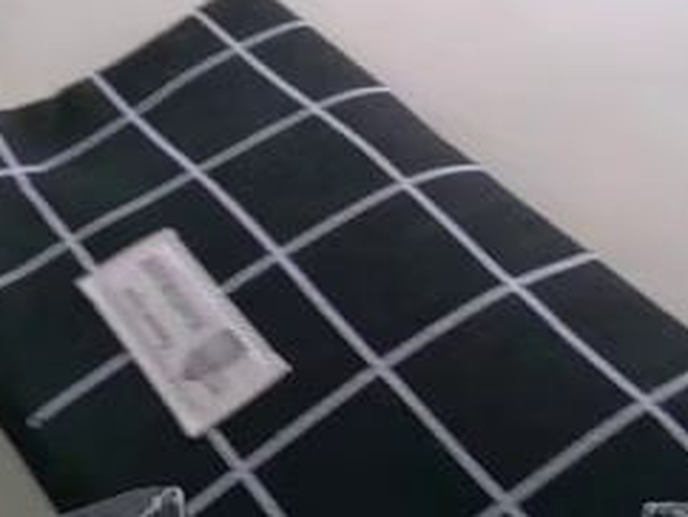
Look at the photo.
<question>From this photo, how wide is the white label? A rough figure will do.</question>
<answer>25 mm</answer>
